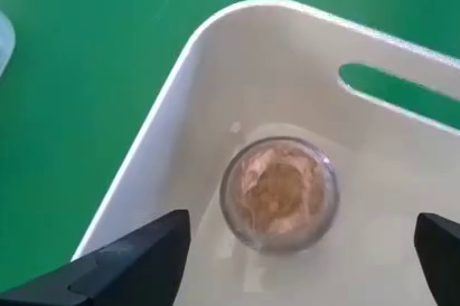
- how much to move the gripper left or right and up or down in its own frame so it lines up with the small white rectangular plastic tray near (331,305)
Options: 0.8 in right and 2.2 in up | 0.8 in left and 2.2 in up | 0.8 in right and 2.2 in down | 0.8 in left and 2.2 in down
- 0.8 in right and 2.2 in down
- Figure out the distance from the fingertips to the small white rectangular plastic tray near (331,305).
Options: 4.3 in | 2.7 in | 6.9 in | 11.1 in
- 2.7 in
